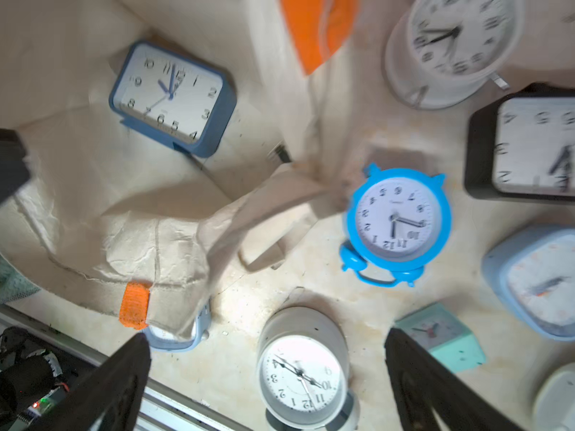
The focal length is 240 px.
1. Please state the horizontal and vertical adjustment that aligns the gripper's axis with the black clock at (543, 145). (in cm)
Translate 28 cm to the right and 4 cm up.
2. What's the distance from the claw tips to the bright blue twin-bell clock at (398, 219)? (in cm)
approx 23 cm
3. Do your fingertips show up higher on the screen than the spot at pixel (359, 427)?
Yep.
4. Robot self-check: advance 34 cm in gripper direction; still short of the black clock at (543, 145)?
Nope.
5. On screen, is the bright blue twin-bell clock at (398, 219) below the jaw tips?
Nope.
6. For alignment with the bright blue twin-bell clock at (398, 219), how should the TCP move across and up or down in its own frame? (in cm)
To line the gripper up with the bright blue twin-bell clock at (398, 219) in its own frame, it should move 15 cm to the right and 4 cm down.
